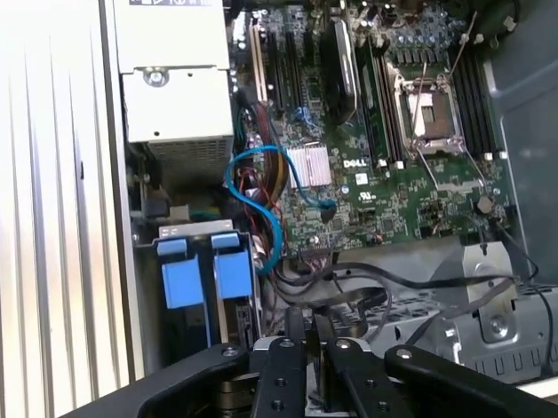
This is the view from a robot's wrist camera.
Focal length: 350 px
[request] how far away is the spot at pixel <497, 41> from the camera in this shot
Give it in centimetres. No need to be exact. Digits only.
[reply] 42
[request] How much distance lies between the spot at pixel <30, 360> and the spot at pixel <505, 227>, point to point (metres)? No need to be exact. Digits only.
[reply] 0.52
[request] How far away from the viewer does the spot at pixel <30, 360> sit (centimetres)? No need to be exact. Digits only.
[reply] 32
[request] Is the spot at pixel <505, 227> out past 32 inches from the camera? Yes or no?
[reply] No
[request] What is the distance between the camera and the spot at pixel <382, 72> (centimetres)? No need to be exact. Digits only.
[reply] 40
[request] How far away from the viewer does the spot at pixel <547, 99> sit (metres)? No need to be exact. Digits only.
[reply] 0.37
